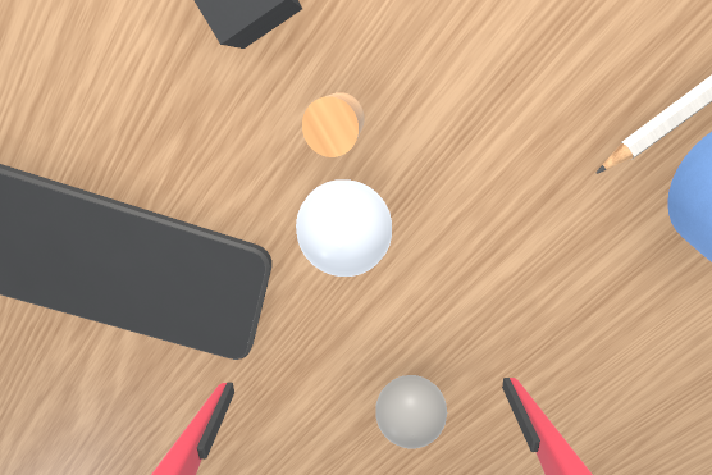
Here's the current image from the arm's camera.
In the end effector frame, the vertical misalignment between the approach axis and the ball at pixel (411, 411) is 6.8 cm down.
Lining my fingers up with the phone takes a sideways move of 12.8 cm left.
The side offset from the fingertips to the ball at pixel (411, 411) works out to 2.2 cm right.
The left/right displacement of the ball at pixel (343, 228) relative to the tool tip is 0.9 cm left.
The forward distance from the fingertips along the gripper's pointing direction to the phone is 10.0 cm.
In the wrist camera image, the vertical offset of the ball at pixel (343, 228) from the gripper's pointing line is 3.2 cm up.
Distance from the claw tips to the cylinder is estimated at 9.3 cm.
To line the gripper up with the phone in its own frame, it must move 0.4 cm up.
